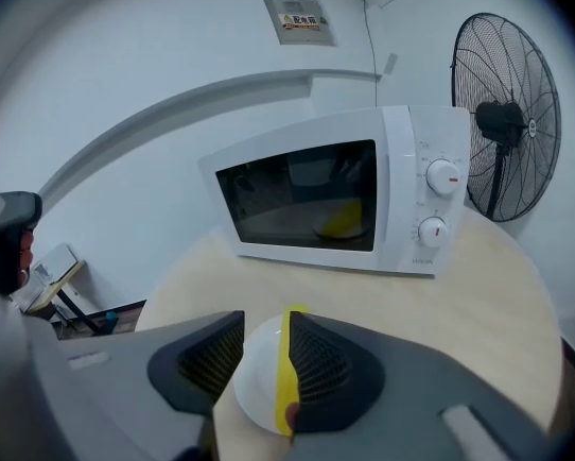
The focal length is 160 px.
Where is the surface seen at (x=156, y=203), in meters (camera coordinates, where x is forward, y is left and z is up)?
(0.949, 0.956, 0.209)

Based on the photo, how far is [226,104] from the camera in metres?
0.87

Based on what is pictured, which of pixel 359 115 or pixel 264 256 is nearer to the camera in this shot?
pixel 359 115

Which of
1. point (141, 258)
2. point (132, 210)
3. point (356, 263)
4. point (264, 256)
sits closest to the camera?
point (356, 263)

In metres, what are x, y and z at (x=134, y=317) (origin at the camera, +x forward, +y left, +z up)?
(1.166, 1.670, -0.960)

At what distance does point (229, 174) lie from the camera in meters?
0.27

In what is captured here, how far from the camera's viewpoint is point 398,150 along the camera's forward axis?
157 mm

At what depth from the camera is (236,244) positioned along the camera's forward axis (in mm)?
371

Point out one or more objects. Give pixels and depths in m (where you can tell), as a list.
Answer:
- plate [254,379]: 0.146 m
- corn cob [283,388]

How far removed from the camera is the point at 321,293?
0.26 metres

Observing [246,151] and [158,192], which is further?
[158,192]

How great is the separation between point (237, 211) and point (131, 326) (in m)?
2.07

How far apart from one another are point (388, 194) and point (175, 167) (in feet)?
4.00

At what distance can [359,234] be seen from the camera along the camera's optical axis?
24.5cm

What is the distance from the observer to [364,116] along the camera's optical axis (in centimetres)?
15.9

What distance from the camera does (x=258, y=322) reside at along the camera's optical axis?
0.748ft

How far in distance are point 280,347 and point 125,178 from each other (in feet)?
4.63

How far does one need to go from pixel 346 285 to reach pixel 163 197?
125.6cm
